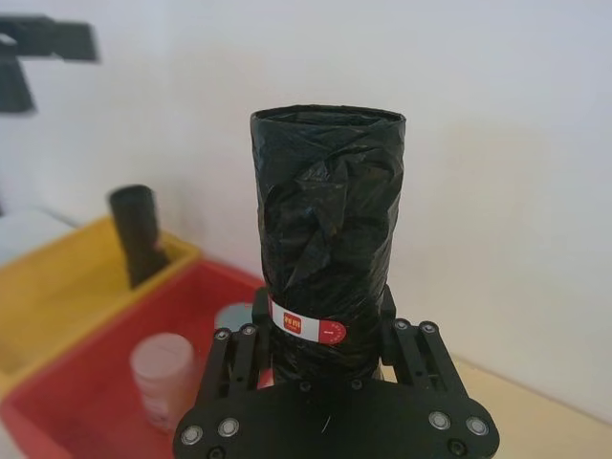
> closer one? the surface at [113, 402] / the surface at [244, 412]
The surface at [244, 412].
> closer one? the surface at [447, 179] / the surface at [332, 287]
The surface at [332, 287].
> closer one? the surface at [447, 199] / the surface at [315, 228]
The surface at [315, 228].
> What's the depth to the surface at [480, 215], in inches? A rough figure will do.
11 inches.
